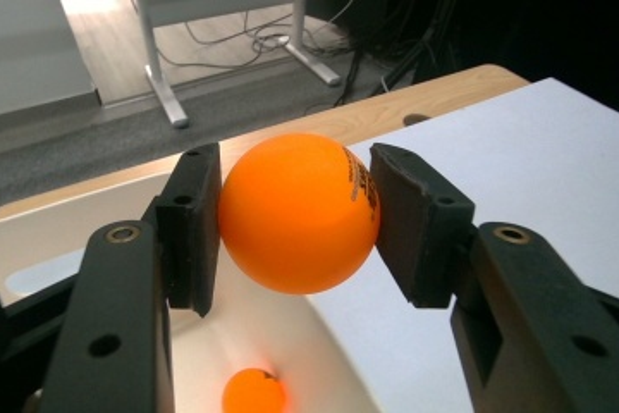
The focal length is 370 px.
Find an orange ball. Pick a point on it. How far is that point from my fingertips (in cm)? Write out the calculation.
Where the fingertips would meet: pixel (287, 190), depth ≈ 10.8 cm
Orange ball: pixel (255, 394), depth ≈ 24.0 cm
Ahead = object depth − fingertip depth = 24.0 − 10.8 = 13.2 cm
Right of the fingertips ≈ -1.5 cm
Down from the fingertips ≈ 12.6 cm
Distance = √(ahead² + right² + down²) = √(13.2² + (-1.5)² + 12.6²) = 18.3 cm
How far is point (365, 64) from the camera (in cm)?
202.2
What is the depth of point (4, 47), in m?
1.40
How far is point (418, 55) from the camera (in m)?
1.54
